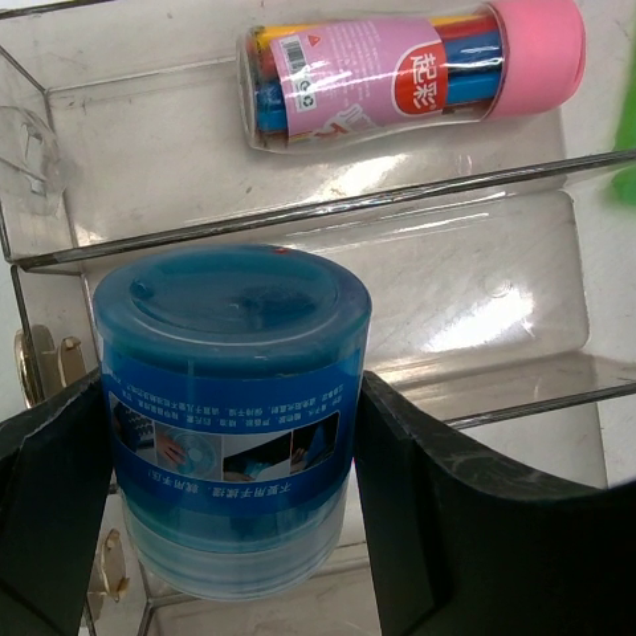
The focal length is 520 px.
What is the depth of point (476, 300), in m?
0.23
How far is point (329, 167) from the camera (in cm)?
22.8
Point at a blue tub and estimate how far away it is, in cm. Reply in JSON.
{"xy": [232, 399], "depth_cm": 9.8}
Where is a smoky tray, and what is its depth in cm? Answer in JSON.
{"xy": [477, 333], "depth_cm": 23.5}
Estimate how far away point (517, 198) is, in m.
0.23
